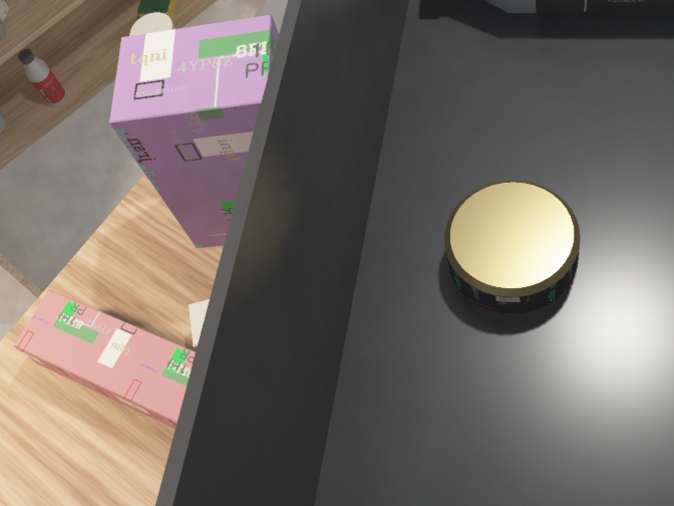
depth to the box seen at 194,114 - 52.1 cm
the can seen at 513,246 depth estimate - 57.4 cm
point 162,93 z distance from camera - 52.8 cm
point 667,247 distance to camera - 59.1 cm
the box seen at 194,114 to the can seen at 513,246 dist - 21.6 cm
